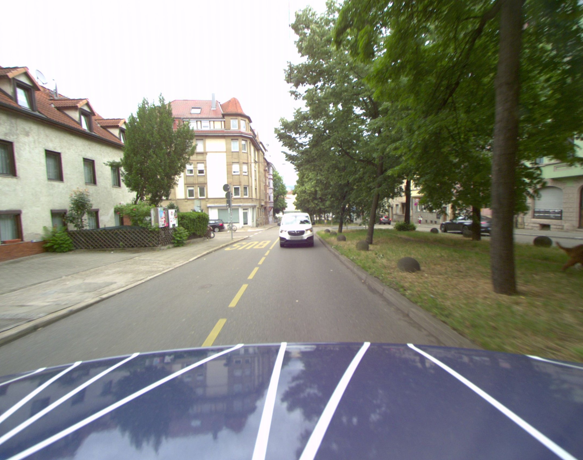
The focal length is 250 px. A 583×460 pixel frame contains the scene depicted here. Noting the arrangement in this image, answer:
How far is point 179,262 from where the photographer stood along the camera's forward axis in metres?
10.2

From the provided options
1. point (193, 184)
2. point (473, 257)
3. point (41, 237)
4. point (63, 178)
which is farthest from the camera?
point (193, 184)

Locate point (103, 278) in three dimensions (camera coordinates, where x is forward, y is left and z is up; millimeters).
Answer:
(7516, 5832, -1484)

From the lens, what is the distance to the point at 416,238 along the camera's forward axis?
13.6 meters

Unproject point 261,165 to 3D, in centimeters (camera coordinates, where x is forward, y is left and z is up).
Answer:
(4295, 549, 1153)

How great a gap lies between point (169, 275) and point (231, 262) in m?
2.33

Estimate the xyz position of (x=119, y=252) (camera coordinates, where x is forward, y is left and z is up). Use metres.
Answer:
(12.17, 8.69, -1.11)

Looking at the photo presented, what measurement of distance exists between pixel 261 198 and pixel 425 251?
119ft

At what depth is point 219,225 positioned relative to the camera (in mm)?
31681

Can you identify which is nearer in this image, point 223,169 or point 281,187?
point 223,169

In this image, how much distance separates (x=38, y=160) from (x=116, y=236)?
5133 mm

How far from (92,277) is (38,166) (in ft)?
28.1

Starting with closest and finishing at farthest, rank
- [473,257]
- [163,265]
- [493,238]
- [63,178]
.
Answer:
[493,238], [473,257], [163,265], [63,178]

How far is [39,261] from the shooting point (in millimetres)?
10620

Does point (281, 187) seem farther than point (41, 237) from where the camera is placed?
Yes

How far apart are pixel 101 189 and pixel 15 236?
544 centimetres

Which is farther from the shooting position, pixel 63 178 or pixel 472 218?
pixel 63 178

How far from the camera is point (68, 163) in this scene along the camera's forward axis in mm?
13048

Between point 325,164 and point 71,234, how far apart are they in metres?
13.1

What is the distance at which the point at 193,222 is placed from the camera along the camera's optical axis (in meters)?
16.0

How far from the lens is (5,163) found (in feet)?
34.1

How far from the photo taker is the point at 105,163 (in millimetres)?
15694

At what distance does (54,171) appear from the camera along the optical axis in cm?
1268
